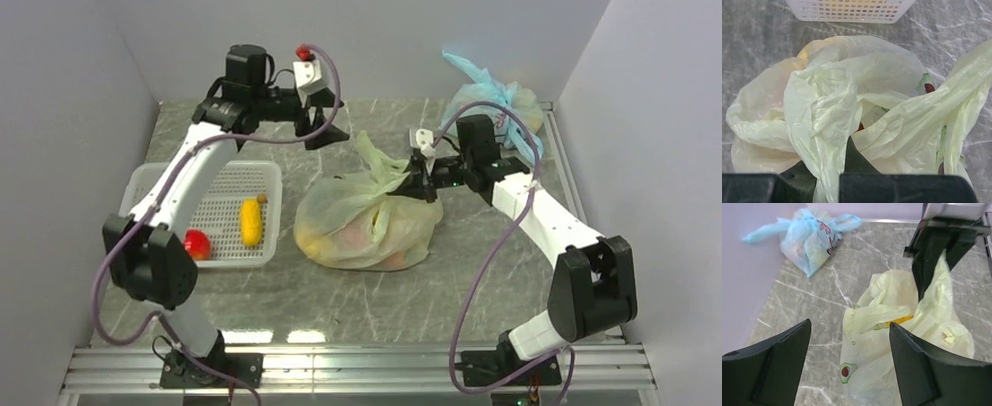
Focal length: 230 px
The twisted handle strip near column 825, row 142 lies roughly four centimetres from the fingertips.
